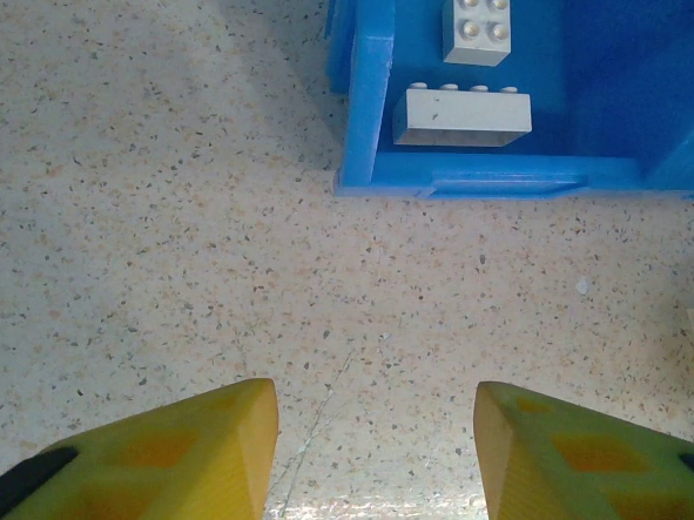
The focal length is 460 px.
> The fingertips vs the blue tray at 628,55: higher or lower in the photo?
lower
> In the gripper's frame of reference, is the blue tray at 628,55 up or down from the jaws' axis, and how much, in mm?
up: 52
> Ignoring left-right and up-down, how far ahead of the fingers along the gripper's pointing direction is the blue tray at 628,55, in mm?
170
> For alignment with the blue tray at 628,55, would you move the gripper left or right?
right
